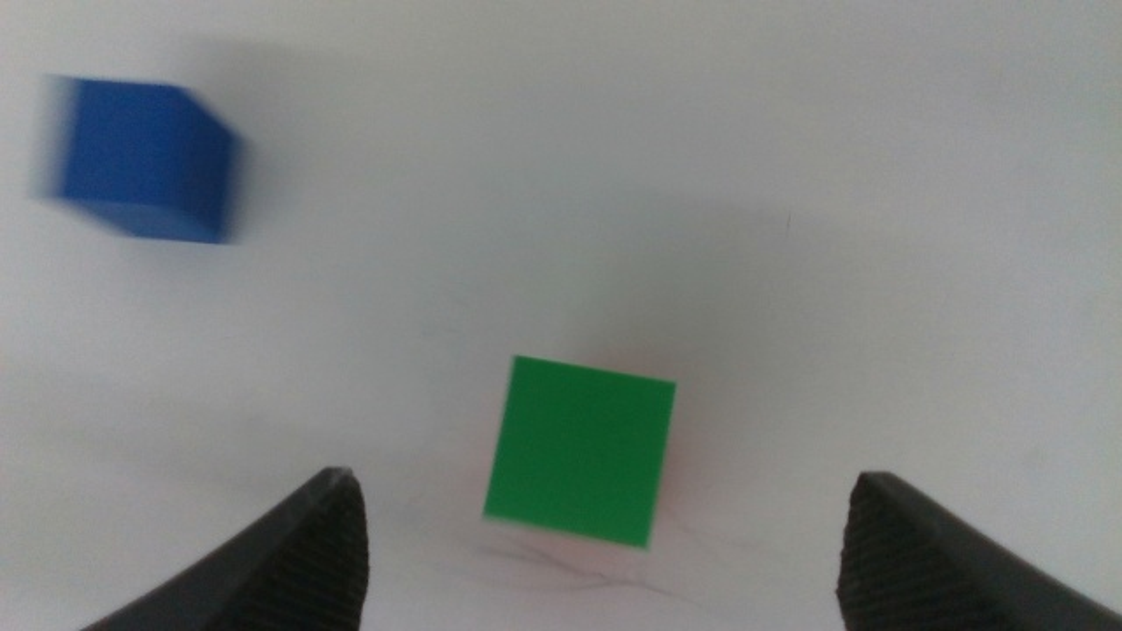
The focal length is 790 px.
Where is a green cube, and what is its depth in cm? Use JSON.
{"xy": [579, 451], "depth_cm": 23.8}
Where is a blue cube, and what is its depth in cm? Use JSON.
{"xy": [144, 162], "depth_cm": 31.6}
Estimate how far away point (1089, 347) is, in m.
0.34
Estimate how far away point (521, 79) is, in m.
0.37
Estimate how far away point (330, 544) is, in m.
0.10
